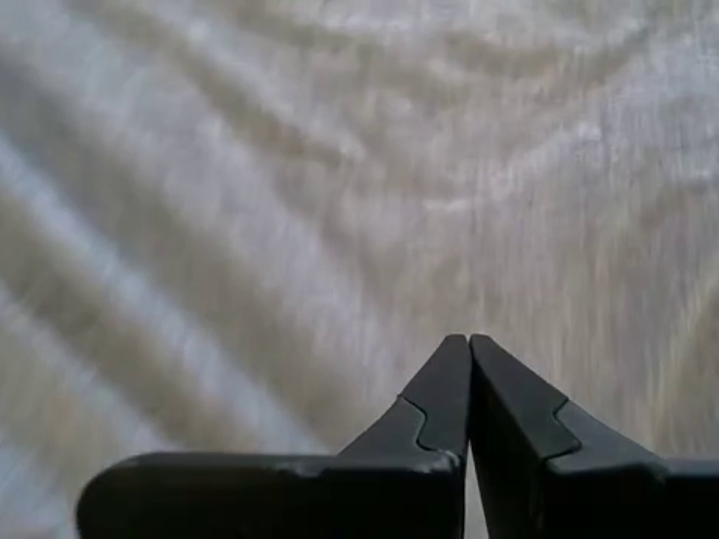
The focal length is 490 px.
Prompt: What depth does the camera see the point at column 384, row 327 at in centimeters? Use a full sentence.
Response: Seen from the camera, the point at column 384, row 327 lies at a depth of 15 cm.

Prompt: For this image, determine the depth of the point at column 442, row 319. I need it in centimeters. Use a full sentence.
Response: From the viewpoint of this photo, the point at column 442, row 319 is 15 cm away.

Prompt: Camera-to-point at column 174, row 26 range in centimeters? Use a full sentence.
Response: The point at column 174, row 26 appears at a camera distance of 16 cm.

Prompt: How far does the point at column 578, row 262 lie from the point of view of this shot in centimeters? Use a full sentence.
Response: Looking through the camera, the point at column 578, row 262 is about 15 cm away.

Prompt: From where this photo was taken, how far away is the point at column 259, row 300 in centimeters? Use a full sentence.
Response: Seen from the camera, the point at column 259, row 300 lies at a depth of 15 cm.

Prompt: Compute the depth of the point at column 547, row 343 in camera coordinates. I need it in centimeters. Use a full sentence.
Response: Seen from the camera, the point at column 547, row 343 lies at a depth of 15 cm.

